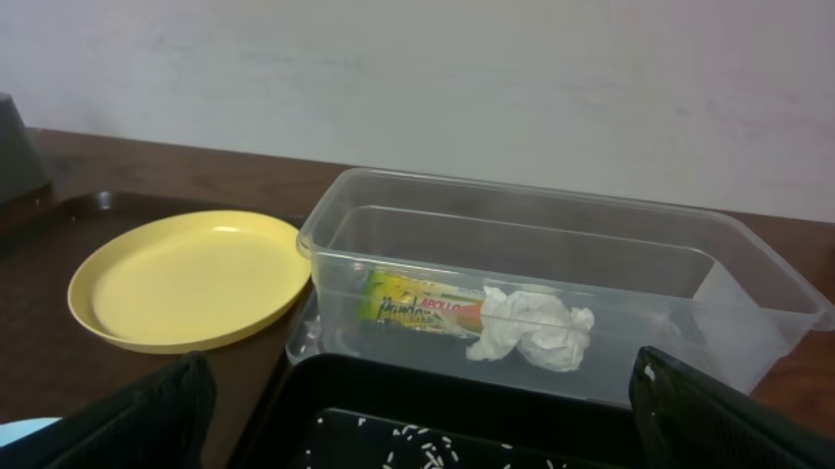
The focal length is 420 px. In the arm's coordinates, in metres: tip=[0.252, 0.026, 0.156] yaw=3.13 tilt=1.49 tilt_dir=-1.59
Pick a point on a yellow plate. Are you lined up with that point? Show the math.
Yellow plate: at (196, 279)
Where the gripper would land, going straight down: below the image
Error right in the image ~ -0.181 m
Error up in the image ~ 0.233 m
Image right, in the arm's axes = (cos(yaw), sin(yaw)) = (cos(3.13), sin(3.13)) = (-1.000, 0.012)
Image up, in the arm's axes = (-sin(yaw), cos(yaw)) = (-0.012, -1.000)
Move = error right * image right + error up * image up = -0.181 * (-1.000, 0.012) + 0.233 * (-0.012, -1.000) = (0.178, -0.235) m
New position = tip + move = (0.252, 0.026) + (0.178, -0.235) = (0.430, -0.209) m
Distance to move = sqrt(0.178**2 + (-0.235)**2) = 0.295 m
Lined up (within 0.02 m)? 0.295 >= 0.02, so no
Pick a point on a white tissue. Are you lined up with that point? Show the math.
White tissue: at (529, 321)
Where the gripper would land, going straight down: below the image
Error right in the image ~ 0.075 m
Error up in the image ~ 0.133 m
Image right, in the arm's axes = (cos(yaw), sin(yaw)) = (cos(3.13), sin(3.13)) = (-1.000, 0.012)
Image up, in the arm's axes = (-sin(yaw), cos(yaw)) = (-0.012, -1.000)
Move = error right * image right + error up * image up = 0.075 * (-1.000, 0.012) + 0.133 * (-0.012, -1.000) = (-0.077, -0.132) m
New position = tip + move = (0.252, 0.026) + (-0.077, -0.132) = (0.175, -0.106) m
Distance to move = sqrt((-0.077)**2 + (-0.132)**2) = 0.153 m
Lined up (within 0.02 m)? 0.153 >= 0.02, so no
